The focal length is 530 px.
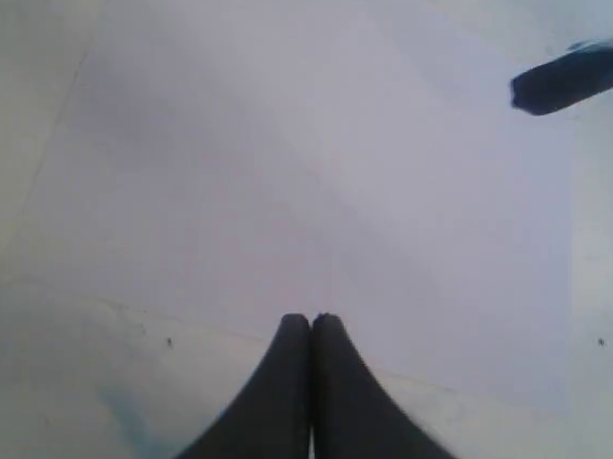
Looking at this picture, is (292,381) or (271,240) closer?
(292,381)

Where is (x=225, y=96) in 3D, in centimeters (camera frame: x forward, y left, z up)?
(24.3, 3.7, 6.1)

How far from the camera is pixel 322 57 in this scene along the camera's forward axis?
0.28 m

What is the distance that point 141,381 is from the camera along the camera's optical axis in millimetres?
202

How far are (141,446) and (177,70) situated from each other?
15.4cm

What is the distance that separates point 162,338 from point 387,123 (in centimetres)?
16.2

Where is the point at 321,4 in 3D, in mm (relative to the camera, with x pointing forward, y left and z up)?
(283, -8, 120)

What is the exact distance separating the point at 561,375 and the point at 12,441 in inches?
11.14

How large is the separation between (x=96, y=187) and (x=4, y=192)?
0.101 ft

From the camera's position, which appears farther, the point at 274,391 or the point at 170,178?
the point at 170,178

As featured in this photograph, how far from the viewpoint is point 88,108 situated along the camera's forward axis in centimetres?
21.2

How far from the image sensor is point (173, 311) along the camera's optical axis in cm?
21.3

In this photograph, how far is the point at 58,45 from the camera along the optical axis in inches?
8.29

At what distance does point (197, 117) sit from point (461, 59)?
182mm

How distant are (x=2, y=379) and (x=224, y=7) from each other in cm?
18.3

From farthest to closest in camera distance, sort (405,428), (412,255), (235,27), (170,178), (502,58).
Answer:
(502,58)
(412,255)
(235,27)
(170,178)
(405,428)

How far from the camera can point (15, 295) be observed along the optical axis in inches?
7.35

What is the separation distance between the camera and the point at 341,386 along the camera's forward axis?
3.41 inches

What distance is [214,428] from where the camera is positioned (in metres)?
0.07

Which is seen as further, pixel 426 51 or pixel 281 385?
pixel 426 51

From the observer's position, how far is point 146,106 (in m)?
0.22

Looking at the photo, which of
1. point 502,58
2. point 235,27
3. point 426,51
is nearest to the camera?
point 235,27

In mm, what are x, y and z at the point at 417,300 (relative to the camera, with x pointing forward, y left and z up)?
(275, -57, -37)
